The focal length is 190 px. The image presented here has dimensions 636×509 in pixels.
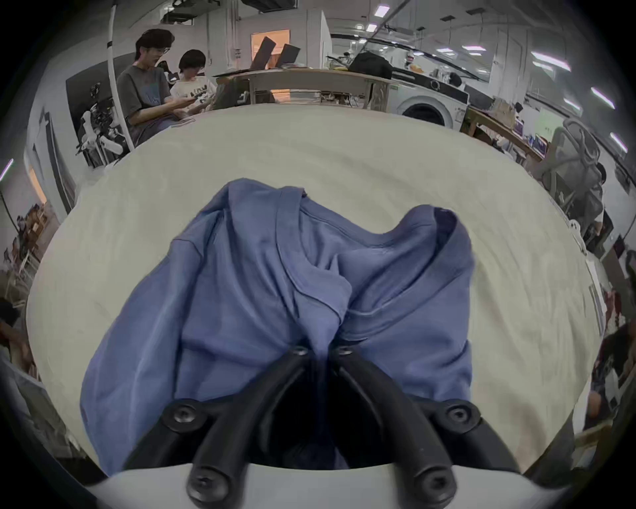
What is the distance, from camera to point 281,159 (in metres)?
0.235

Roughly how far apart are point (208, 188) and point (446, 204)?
11.51 inches

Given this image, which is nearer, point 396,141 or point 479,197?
point 479,197

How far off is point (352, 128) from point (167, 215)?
401mm

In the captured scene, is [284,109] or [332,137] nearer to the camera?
[332,137]

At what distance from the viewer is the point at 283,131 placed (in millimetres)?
325

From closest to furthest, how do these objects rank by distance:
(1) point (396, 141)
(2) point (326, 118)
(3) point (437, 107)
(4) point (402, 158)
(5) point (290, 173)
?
(5) point (290, 173) < (4) point (402, 158) < (1) point (396, 141) < (2) point (326, 118) < (3) point (437, 107)

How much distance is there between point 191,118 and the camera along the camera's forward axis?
0.523 meters

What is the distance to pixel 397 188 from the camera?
207 millimetres

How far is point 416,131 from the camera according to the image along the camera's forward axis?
1.499ft

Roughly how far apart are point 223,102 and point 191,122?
0.738m

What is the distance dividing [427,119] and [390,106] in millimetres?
286

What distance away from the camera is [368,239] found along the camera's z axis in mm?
134

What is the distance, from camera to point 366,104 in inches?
37.02

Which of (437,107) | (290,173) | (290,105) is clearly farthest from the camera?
(437,107)

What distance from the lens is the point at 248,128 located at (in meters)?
0.347

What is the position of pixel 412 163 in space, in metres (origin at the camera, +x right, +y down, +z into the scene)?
(0.156, -0.150, 0.263)

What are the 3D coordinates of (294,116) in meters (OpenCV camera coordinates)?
(-0.066, -0.393, 0.440)

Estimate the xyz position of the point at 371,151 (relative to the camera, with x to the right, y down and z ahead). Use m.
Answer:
(0.087, -0.171, 0.274)

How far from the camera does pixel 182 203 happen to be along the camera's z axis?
17.4cm

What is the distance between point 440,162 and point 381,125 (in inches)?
9.33

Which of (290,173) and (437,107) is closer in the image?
(290,173)

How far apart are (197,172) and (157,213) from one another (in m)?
0.087
